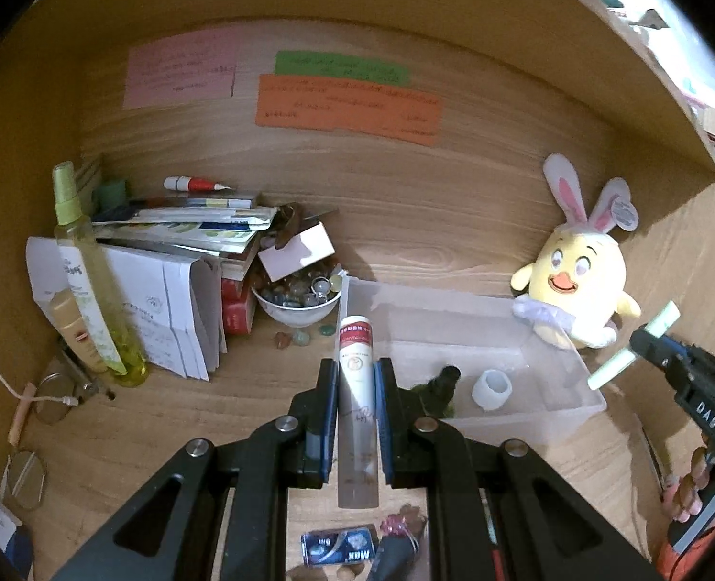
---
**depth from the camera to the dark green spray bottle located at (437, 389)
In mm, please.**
Maybe 186 mm.

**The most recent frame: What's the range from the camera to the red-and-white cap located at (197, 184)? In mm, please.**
278 mm from the camera.

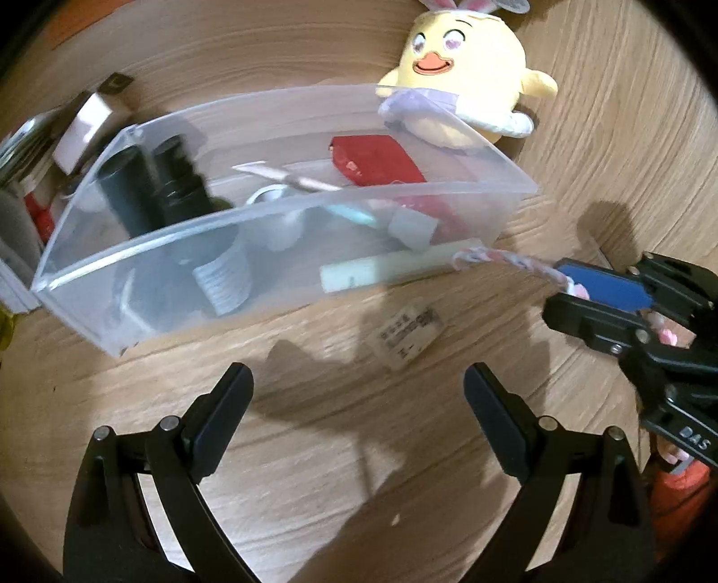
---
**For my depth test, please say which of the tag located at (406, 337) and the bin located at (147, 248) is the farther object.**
Farther: the tag

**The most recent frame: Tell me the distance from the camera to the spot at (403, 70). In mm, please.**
227 mm.

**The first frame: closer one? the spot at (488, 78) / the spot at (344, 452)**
Should be the spot at (344, 452).

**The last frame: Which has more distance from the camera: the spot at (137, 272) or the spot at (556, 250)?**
Probably the spot at (556, 250).

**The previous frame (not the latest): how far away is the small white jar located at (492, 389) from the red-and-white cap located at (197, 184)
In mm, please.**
approx 389 mm

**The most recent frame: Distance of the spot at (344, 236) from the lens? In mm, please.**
The spot at (344, 236) sits about 112 mm away.

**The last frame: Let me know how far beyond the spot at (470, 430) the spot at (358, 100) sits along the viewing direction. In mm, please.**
I'd say 77 mm.

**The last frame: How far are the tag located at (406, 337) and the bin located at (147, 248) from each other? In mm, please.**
It comes to 126 mm.

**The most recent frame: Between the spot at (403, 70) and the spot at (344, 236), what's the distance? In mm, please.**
About 251 mm apart.

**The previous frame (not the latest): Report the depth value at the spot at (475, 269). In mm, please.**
Approximately 416 mm.

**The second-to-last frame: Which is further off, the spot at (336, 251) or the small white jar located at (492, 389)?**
Looks like the spot at (336, 251).

